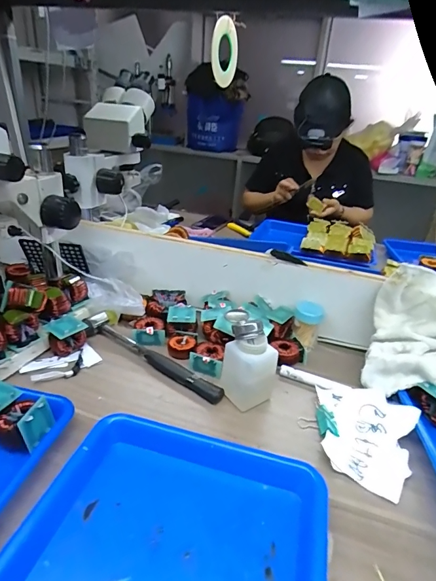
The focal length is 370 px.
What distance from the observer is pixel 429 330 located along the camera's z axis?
0.525 m

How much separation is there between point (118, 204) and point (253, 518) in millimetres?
1045

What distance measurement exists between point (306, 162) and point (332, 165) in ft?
0.393

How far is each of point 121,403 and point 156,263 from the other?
274mm

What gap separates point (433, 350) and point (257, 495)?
1.053ft

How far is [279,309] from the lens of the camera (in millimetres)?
638

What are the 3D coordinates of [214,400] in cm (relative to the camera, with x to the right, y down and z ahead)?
(-0.5, 14.7, 50.0)

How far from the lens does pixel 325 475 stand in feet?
1.369

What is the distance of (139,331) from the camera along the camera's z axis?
595mm

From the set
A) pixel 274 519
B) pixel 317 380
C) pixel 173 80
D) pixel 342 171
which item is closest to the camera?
pixel 274 519

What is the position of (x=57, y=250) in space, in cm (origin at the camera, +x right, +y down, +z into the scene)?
(-28.4, -7.1, 66.2)

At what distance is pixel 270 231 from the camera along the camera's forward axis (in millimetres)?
1217

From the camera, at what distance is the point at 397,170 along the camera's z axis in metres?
1.857

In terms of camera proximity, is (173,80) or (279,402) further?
(173,80)

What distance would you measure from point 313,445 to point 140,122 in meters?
0.737

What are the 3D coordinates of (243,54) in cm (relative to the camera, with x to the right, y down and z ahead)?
(14.5, -132.7, 210.7)

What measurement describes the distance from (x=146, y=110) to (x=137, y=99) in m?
0.032

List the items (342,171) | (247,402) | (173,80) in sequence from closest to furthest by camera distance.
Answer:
(247,402) < (342,171) < (173,80)

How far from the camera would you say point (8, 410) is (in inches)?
16.50

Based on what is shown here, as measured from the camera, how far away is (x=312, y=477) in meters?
0.374

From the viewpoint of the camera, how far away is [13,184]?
0.510 meters

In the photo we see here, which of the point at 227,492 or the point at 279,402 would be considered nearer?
the point at 227,492
